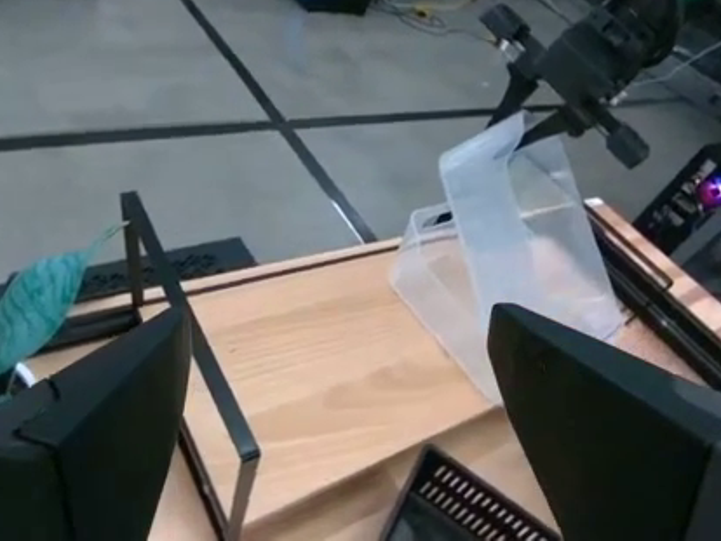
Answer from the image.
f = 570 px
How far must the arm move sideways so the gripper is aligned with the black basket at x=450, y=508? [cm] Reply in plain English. The side offset from the fingertips to the black basket at x=450, y=508 works out to 12.6 centimetres to the right.
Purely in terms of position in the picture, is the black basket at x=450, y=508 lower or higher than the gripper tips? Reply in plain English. In the picture, the black basket at x=450, y=508 appears lower than the gripper tips.
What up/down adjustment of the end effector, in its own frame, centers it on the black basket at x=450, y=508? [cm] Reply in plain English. For the arm to point straight at the black basket at x=450, y=508, its up/down shift in the gripper's frame is 32.6 centimetres down.
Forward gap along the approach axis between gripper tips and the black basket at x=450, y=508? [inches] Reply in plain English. The black basket at x=450, y=508 lies ahead of the gripper tips, along the gripper axis, by 10.6 inches.
